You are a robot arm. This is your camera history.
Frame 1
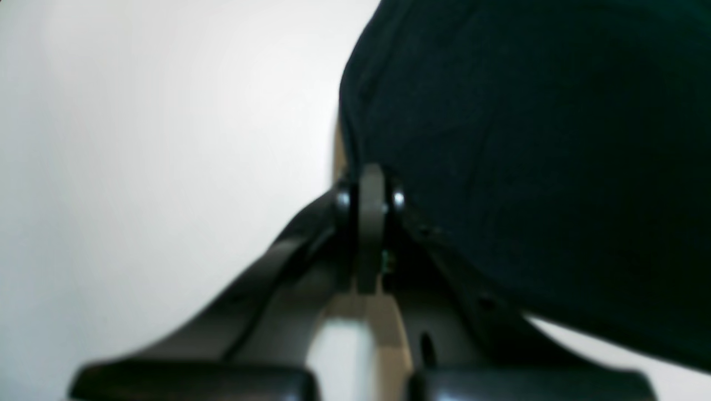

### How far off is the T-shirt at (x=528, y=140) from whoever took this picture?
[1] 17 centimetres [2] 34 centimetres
1

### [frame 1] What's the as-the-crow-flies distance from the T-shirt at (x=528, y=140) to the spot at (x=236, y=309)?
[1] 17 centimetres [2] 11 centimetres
1

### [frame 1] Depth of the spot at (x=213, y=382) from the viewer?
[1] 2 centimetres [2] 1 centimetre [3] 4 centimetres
3

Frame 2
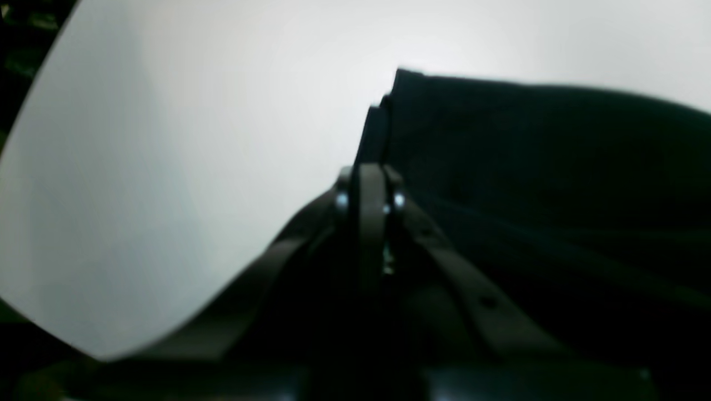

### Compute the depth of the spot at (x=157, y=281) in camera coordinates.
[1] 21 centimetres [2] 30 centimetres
1

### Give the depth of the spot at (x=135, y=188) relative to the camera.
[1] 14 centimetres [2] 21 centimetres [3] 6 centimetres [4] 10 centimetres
2

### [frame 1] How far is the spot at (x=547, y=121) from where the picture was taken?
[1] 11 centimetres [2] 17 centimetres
2

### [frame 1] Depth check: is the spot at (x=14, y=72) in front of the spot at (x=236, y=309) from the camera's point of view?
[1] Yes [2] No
2

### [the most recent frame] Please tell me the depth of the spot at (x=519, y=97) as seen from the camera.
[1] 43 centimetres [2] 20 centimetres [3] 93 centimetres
2

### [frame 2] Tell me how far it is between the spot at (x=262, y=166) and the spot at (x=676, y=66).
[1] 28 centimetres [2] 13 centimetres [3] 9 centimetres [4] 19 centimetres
1

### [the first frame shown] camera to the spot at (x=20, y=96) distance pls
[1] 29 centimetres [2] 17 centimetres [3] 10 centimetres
2

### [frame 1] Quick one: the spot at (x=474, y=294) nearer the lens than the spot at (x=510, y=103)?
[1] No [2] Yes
2

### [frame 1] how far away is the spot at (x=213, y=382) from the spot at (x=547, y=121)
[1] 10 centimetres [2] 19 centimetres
2

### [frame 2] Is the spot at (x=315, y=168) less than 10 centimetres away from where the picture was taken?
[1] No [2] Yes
1

